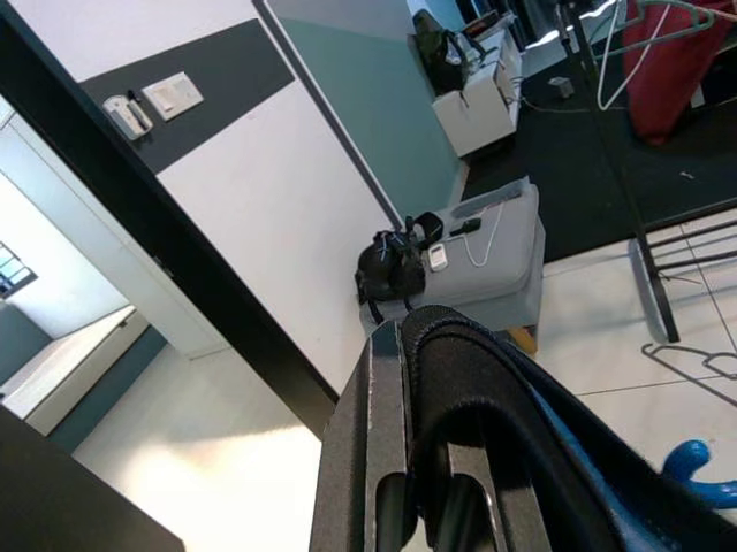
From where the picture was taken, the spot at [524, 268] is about 112.6 cm away.
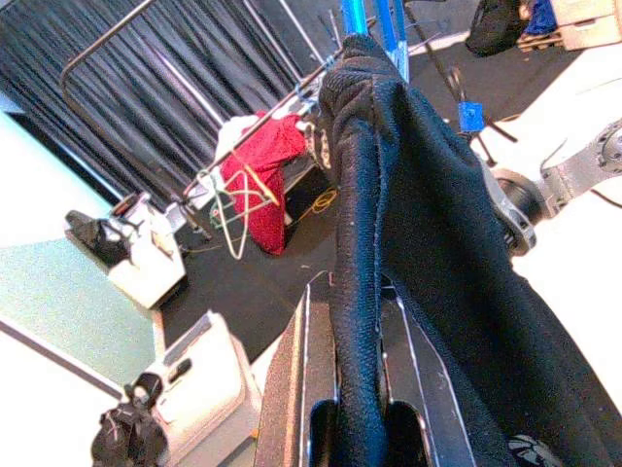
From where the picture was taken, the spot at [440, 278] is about 10.6 cm away.
